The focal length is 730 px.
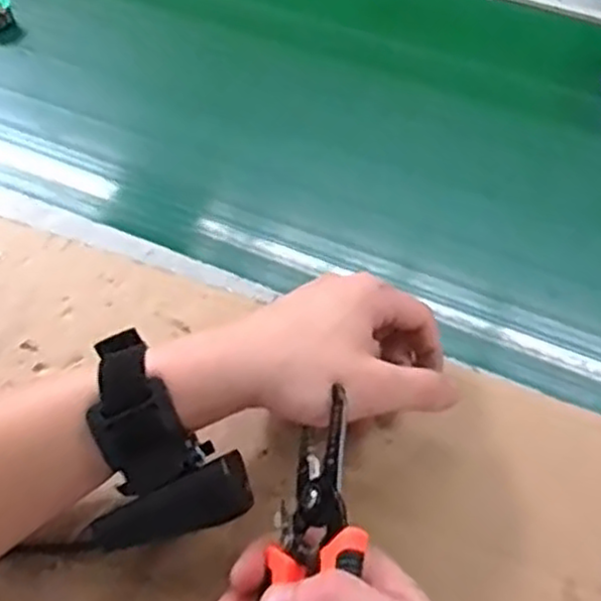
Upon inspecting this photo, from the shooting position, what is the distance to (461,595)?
38.1cm

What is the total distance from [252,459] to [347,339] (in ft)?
0.316

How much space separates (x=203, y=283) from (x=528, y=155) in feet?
1.038

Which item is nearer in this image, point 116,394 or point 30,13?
point 116,394

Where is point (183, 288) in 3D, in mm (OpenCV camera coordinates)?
(-75, -9, 482)

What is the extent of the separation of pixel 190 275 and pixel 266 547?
0.644 ft

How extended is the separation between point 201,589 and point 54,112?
1.317 ft

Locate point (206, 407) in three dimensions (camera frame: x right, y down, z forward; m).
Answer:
(-0.043, 0.048, 0.355)

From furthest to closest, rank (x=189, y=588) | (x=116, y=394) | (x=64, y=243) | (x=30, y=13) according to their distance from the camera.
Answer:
1. (x=30, y=13)
2. (x=64, y=243)
3. (x=189, y=588)
4. (x=116, y=394)

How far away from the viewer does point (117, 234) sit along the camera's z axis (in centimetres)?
52.7

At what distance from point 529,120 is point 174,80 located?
0.319 m

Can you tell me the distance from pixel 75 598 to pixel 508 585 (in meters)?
0.211

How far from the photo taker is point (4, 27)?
2.164ft

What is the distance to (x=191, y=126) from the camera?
2.018 ft

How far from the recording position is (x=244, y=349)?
34.9cm

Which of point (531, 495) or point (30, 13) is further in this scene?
point (30, 13)

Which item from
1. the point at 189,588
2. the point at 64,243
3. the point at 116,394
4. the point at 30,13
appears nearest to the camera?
the point at 116,394

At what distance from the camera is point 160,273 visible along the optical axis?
489 millimetres

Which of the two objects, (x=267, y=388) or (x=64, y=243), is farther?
(x=64, y=243)

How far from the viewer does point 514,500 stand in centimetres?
39.8

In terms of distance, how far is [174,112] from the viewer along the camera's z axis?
2.037ft

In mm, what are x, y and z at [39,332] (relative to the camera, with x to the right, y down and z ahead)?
(-159, 17, 469)

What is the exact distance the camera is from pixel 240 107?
624 mm
